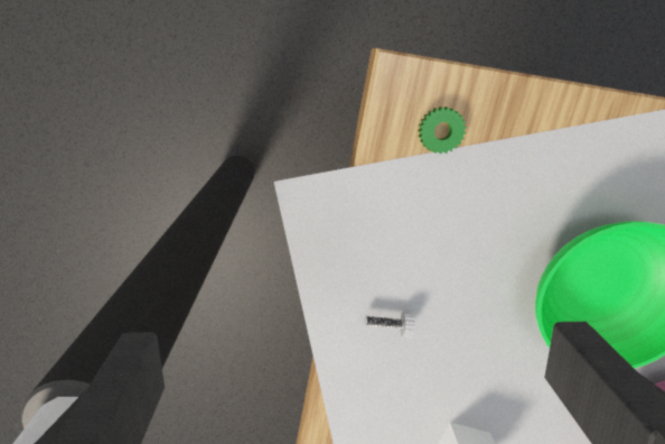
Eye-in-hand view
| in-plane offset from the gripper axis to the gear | Right: 8.8cm, then up: 1.5cm. |
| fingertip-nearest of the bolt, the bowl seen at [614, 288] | The bolt. |
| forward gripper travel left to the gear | 20.6cm. |
